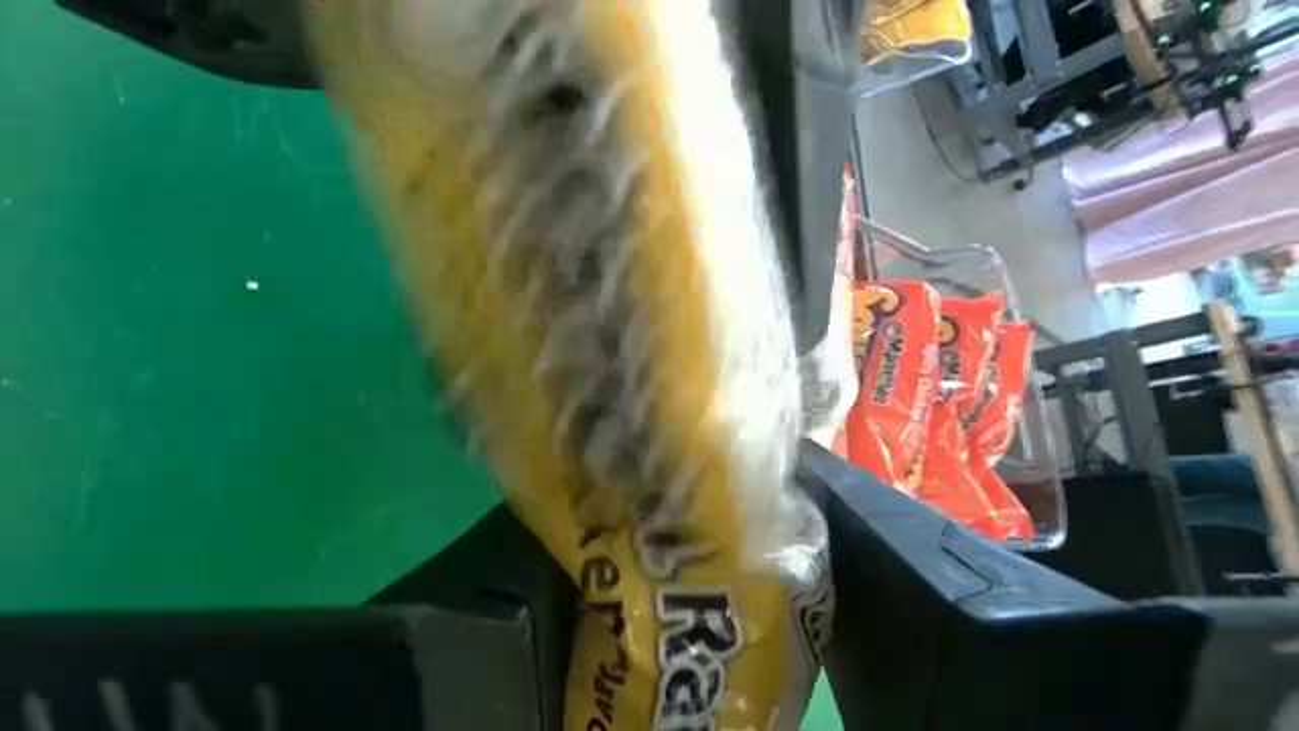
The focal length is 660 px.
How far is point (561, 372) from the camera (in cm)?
6.5
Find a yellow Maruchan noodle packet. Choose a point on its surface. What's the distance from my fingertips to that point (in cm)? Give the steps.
Where the fingertips would meet: at (708, 476), depth ≈ 10.9 cm
Yellow Maruchan noodle packet: at (542, 112), depth ≈ 5.8 cm
Forward = object depth - fingertip depth = 5.8 - 10.9 = -5.1 cm
Right of the fingertips ≈ -2.0 cm
Down from the fingertips ≈ -4.1 cm
Distance = √(forward² + right² + down²) = √((-5.1)² + (-2.0)² + (-4.1)²) = 6.8 cm
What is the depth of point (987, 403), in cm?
36.0
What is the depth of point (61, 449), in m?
0.172
